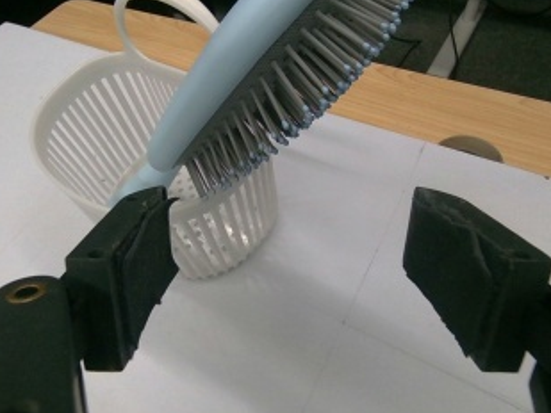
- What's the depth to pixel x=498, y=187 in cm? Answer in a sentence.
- It's roughly 26.5 cm from the lens.
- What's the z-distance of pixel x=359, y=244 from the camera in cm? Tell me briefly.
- Maybe 25.2 cm.
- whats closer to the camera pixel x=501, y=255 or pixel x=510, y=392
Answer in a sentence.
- The closer one is pixel x=501, y=255.
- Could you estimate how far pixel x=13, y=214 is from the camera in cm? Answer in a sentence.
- The camera is 29.3 cm from pixel x=13, y=214.
